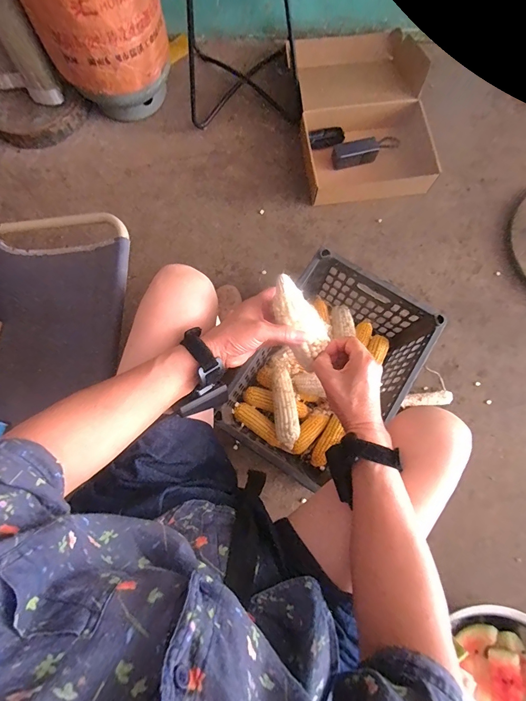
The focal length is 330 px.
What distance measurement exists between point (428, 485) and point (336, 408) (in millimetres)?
135

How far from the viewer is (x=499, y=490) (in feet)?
2.741

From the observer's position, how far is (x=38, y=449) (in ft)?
1.026

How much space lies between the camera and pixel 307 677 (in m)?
0.333

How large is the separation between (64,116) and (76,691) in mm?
1373

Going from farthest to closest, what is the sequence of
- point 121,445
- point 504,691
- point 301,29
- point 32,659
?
point 301,29 > point 504,691 > point 121,445 > point 32,659

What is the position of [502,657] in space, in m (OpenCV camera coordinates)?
(0.513, 0.658, 0.712)

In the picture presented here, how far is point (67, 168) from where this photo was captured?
3.458ft

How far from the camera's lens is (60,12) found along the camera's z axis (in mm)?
774

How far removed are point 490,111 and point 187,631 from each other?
5.052ft

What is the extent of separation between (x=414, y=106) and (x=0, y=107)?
4.185ft

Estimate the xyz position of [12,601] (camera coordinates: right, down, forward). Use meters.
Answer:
(-0.153, 0.153, 0.203)

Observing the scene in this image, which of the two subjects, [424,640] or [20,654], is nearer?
[20,654]

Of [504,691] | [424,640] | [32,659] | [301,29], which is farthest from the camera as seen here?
[301,29]

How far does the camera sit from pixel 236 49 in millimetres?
1127

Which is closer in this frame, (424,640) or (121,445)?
(424,640)

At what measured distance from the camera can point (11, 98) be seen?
1043mm

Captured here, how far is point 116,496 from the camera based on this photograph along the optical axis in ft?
1.375

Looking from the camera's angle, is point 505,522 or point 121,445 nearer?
point 121,445

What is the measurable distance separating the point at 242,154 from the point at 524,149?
90.2 centimetres

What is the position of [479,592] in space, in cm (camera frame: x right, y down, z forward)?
(49.9, 55.7, 76.4)

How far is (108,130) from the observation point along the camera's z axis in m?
1.067
